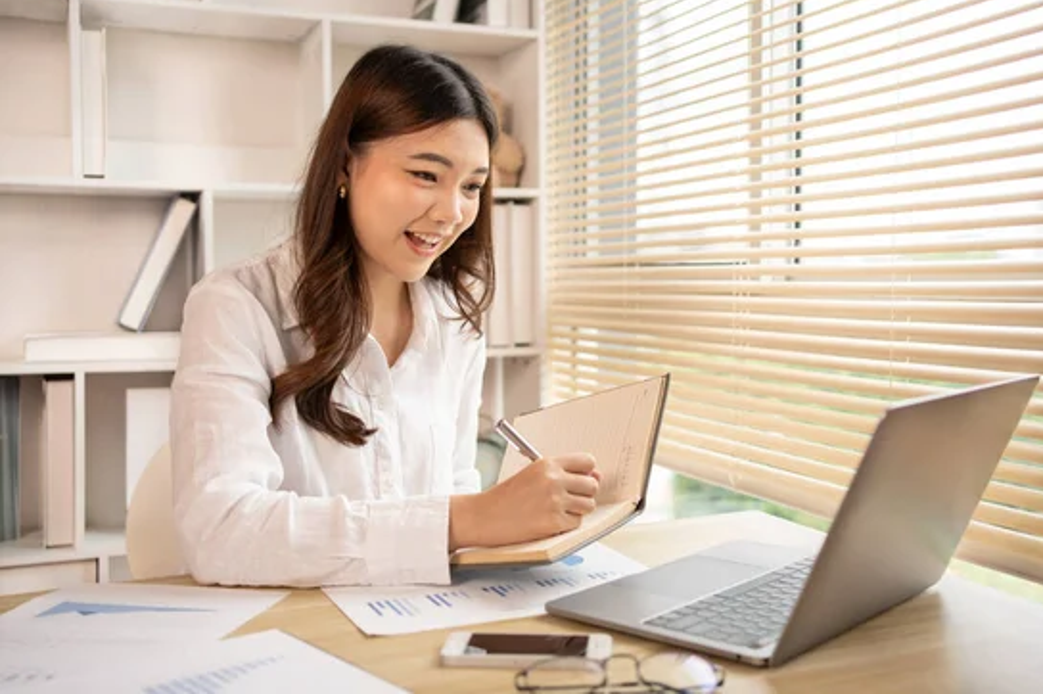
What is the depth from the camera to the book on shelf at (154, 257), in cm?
227.1
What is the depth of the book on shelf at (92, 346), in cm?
217.2
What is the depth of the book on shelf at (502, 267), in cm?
256.1
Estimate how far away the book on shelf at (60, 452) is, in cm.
211.9
